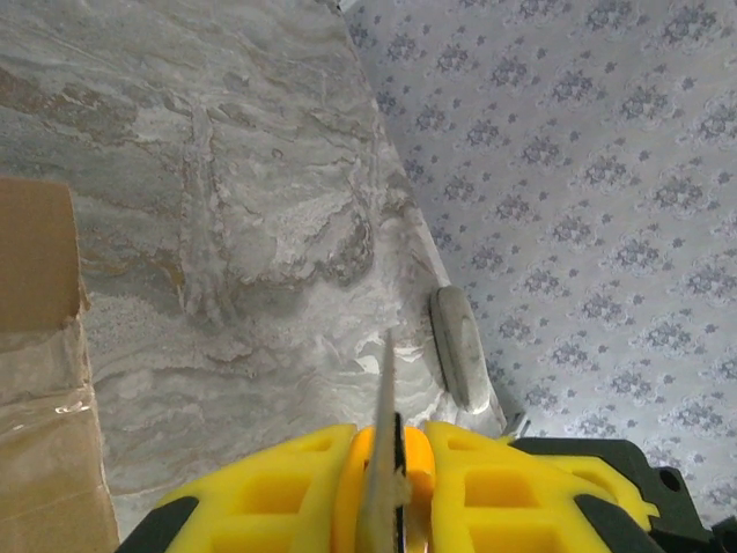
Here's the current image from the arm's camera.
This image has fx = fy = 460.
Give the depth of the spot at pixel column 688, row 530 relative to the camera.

11.7 cm

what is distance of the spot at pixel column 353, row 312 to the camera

47.8 cm

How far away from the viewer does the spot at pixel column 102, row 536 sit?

12.2 cm

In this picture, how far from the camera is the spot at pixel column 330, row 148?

53.0 cm

